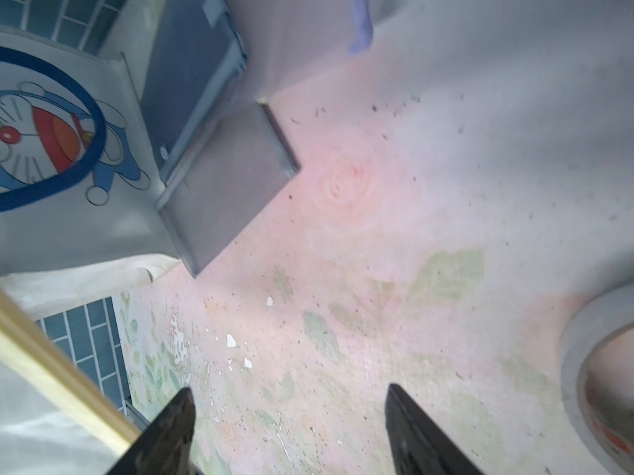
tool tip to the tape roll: 151 millimeters
